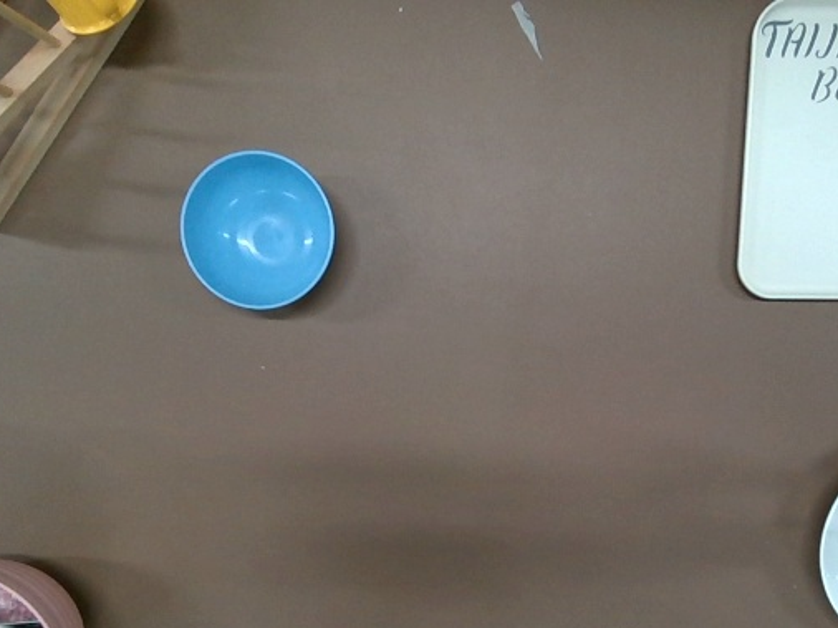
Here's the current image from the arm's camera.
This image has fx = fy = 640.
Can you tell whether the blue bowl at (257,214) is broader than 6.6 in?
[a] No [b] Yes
[a] No
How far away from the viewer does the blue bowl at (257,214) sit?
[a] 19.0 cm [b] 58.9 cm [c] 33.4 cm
[b] 58.9 cm
